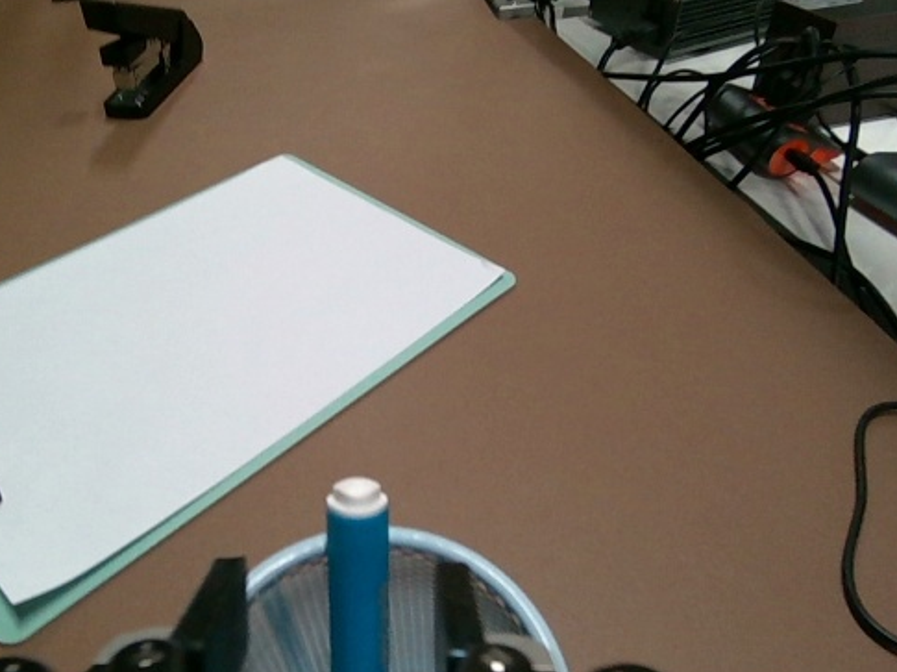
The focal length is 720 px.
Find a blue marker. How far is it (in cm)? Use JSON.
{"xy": [359, 543], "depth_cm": 16.7}
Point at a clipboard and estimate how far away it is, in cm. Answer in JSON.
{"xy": [198, 273], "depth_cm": 43.1}
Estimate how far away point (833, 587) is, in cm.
27.5
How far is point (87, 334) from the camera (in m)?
0.392
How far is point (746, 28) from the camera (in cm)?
68.0
